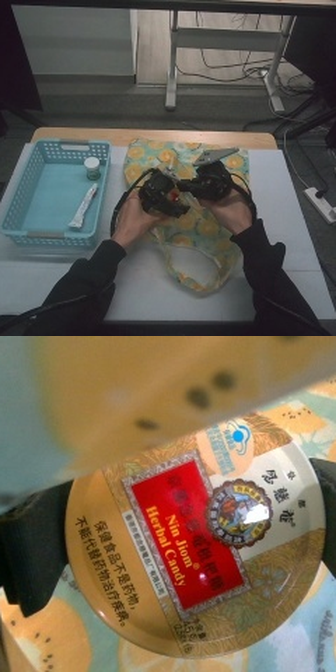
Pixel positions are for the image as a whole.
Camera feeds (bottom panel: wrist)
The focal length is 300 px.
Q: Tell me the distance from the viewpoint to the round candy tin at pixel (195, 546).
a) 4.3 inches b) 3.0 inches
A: b)
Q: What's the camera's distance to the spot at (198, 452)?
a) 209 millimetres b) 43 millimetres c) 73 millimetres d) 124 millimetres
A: c)
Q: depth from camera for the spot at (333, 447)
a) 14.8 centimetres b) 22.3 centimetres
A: a)
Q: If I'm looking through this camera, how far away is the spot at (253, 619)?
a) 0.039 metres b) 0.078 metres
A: b)
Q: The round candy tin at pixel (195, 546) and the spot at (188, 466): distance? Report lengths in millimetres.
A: 20 millimetres
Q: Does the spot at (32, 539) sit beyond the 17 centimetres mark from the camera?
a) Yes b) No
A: b)
